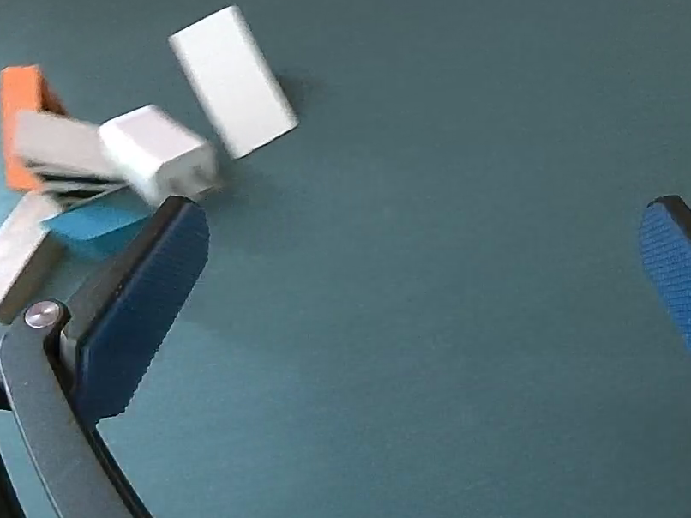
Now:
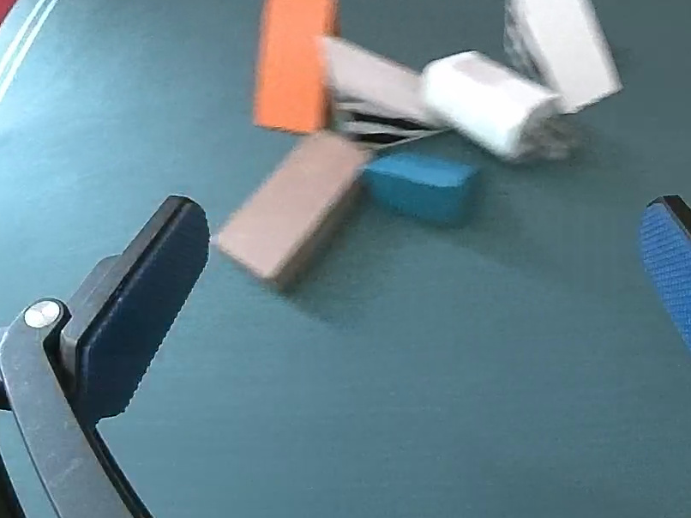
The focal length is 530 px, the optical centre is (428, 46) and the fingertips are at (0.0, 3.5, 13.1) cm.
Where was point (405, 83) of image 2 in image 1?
[96, 142]
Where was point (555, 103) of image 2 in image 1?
[207, 150]
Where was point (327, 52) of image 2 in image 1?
[20, 125]
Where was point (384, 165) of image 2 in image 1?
[61, 222]
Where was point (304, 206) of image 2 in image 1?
[14, 260]
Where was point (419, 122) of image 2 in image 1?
[105, 178]
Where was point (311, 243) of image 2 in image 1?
[16, 292]
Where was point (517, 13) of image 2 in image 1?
[184, 64]
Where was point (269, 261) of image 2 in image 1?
out of view
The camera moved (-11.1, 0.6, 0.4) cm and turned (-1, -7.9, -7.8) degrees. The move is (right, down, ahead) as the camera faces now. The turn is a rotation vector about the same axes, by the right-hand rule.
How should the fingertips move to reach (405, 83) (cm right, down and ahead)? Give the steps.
In image 1: (96, 142)
Lens distortion: too large to triangulate
Estimated depth ≈ 21.1 cm
Right of the camera = (x - centre x) * depth / focal length = (405 - 428) * 21.1 / 530 = -0.9 cm
Down from the camera = (y - centre y) * depth / focal length = (83 - 46) * 21.1 / 530 = 1.5 cm
From the fingertips = (right, down, depth) - fingertips = (-0.9, 1.5, 21.1) - (0.0, 3.5, 13.1) = (-0.9, -2.0, 8.0) cm
Between the fingers? no
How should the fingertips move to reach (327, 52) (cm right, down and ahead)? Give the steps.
In image 1: (20, 125)
Lens distortion: too large to triangulate
Estimated depth ≈ 18.9 cm
Right of the camera = (x - centre x) * depth / focal length = (327 - 428) * 18.9 / 530 = -3.6 cm
Down from the camera = (y - centre y) * depth / focal length = (52 - 46) * 18.9 / 530 = 0.2 cm
From the fingertips = (right, down, depth) - fingertips = (-3.6, 0.2, 18.9) - (0.0, 3.5, 13.1) = (-3.6, -3.3, 5.8) cm
Between the fingers? no
